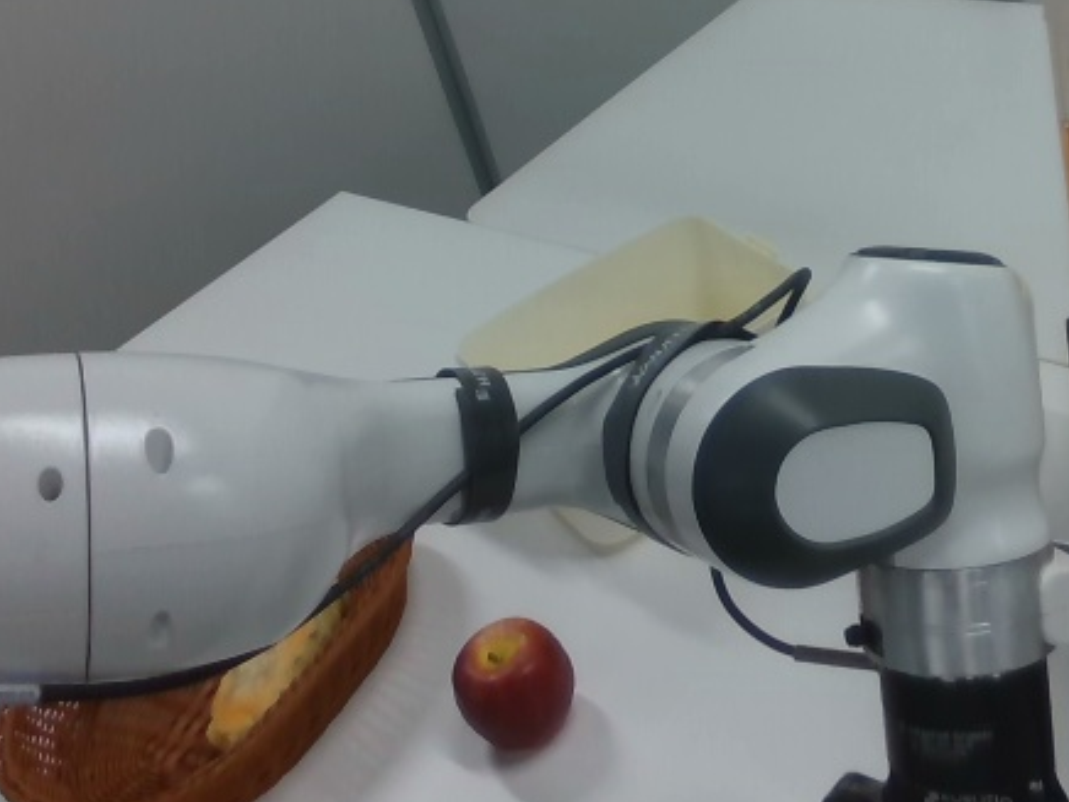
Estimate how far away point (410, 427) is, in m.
0.608
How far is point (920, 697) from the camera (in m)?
0.637
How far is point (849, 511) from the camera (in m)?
0.570
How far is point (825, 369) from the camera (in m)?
0.583
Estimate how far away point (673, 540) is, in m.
0.611
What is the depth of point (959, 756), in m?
0.633
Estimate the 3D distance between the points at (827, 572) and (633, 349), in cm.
14.3
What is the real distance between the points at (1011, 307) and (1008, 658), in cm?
14.7
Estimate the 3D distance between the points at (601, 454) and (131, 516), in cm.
23.3
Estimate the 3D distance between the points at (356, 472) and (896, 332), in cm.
21.7
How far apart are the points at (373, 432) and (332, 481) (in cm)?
7.7
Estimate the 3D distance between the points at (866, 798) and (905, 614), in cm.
12.1
